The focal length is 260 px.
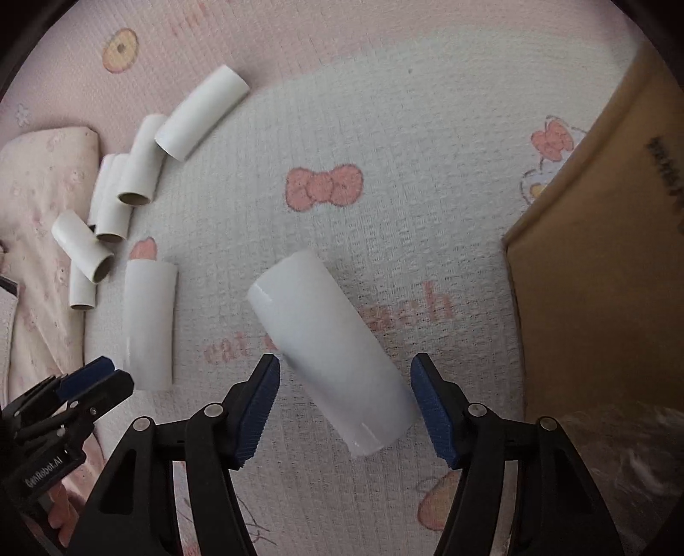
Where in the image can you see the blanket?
[385, 128]

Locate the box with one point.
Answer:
(599,257)

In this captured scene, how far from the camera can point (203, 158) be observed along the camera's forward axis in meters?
0.183

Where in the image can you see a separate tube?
[329, 359]
